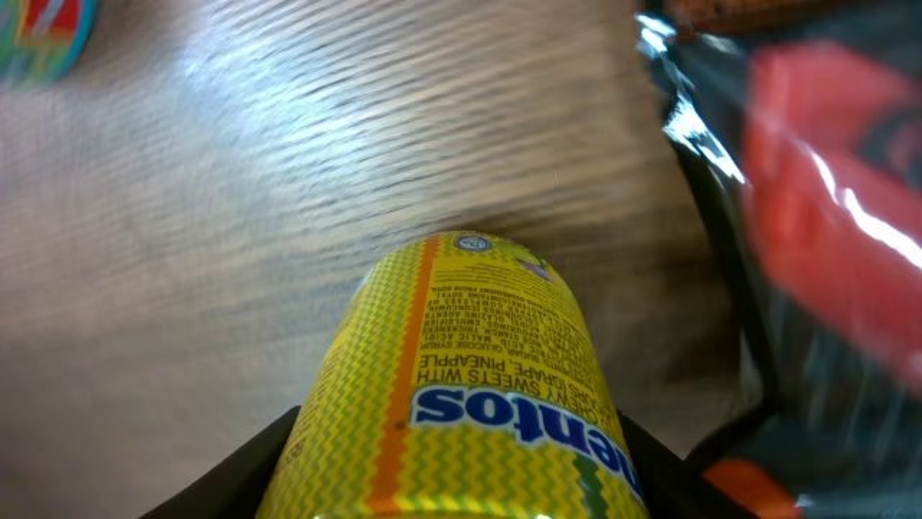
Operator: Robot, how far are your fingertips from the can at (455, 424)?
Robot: Around 0.038 meters, I'd say.
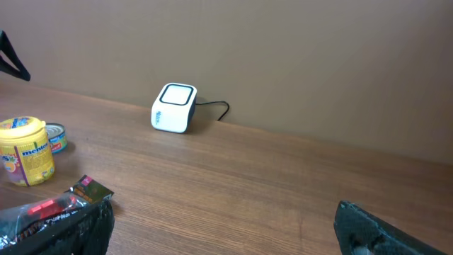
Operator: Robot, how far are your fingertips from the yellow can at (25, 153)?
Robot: Around 0.356 meters, I'd say.
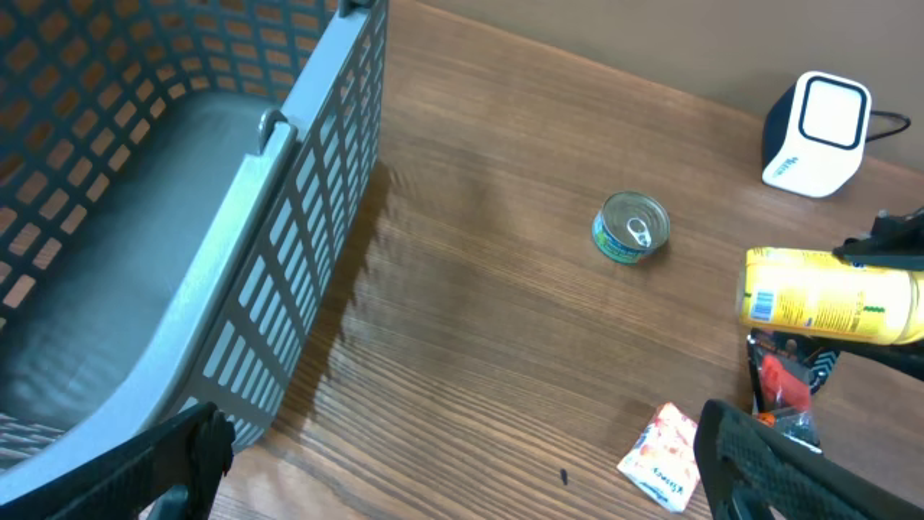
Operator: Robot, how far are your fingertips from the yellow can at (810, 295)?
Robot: Around 0.295 meters, I'd say.
